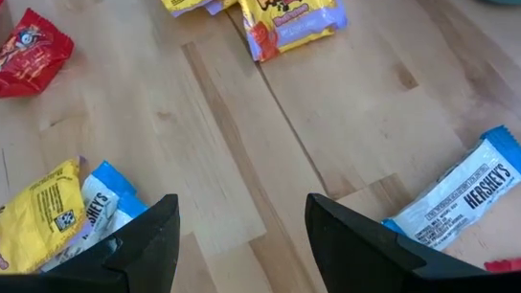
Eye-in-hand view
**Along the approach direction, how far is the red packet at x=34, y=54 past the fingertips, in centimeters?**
about 16.7 cm

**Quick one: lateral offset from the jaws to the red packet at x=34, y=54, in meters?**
left: 0.162 m

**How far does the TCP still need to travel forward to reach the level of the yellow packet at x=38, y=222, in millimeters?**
about 68 mm

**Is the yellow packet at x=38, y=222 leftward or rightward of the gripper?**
left

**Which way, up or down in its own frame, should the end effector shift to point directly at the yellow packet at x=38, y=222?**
down

